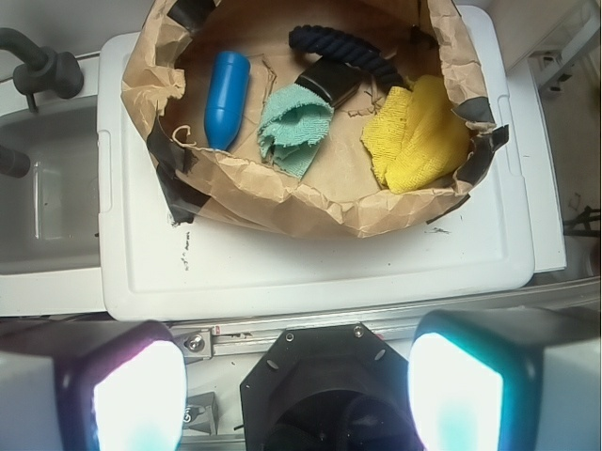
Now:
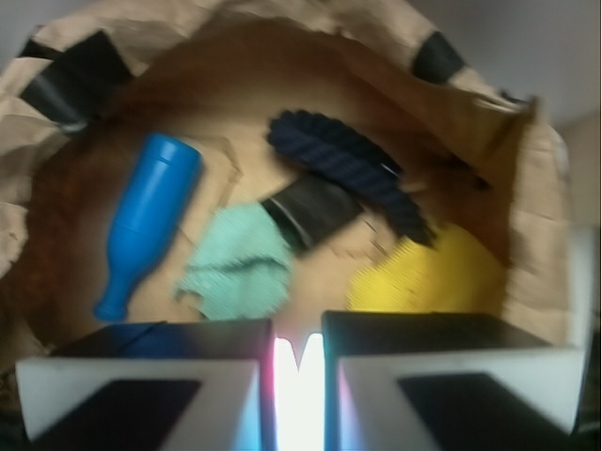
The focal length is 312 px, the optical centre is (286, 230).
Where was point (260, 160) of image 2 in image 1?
[285, 65]
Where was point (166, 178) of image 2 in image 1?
[233, 74]
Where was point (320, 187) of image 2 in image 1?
[329, 65]
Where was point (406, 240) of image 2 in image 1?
[392, 87]
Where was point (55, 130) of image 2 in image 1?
[187, 33]
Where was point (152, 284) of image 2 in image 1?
[234, 153]
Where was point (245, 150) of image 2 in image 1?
[275, 60]
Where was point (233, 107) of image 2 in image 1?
[262, 34]
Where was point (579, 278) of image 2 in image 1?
[525, 100]
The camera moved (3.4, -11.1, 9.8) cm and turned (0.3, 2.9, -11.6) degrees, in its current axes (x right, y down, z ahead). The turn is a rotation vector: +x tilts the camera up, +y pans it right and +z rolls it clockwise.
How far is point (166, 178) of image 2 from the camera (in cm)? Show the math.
Same point in image 1: (233, 74)
Lens distortion: small
Without the rotation = (233, 74) rotated by (-0.3, -2.9, 11.6) degrees = (249, 66)
Shift in y = 66 − 178 = -112 px
Pixels from centre = 66 − 230 = -164 px
Depth = (focal length × move down − pixels from centre × move ahead) ÷ shift = (312 × (-11.1) − (-164) × 9.8) ÷ (-112) = (-3463.2 − (-1607.2)) ÷ (-112) = -1856 ÷ (-112) = 16.6 cm
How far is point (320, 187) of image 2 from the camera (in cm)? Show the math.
Same point in image 1: (329, 65)
Lens distortion: small
Without the rotation = (329, 65) rotated by (-0.3, -2.9, 11.6) degrees = (345, 79)
Shift in y = 79 − 187 = -108 px
Pixels from centre = 79 − 230 = -151 px
Depth = (focal length × move down − pixels from centre × move ahead) ÷ shift = (312 × (-11.1) − (-151) × 9.8) ÷ (-108) = (-3463.2 − (-1479.8)) ÷ (-108) = -1983.4 ÷ (-108) = 18.4 cm
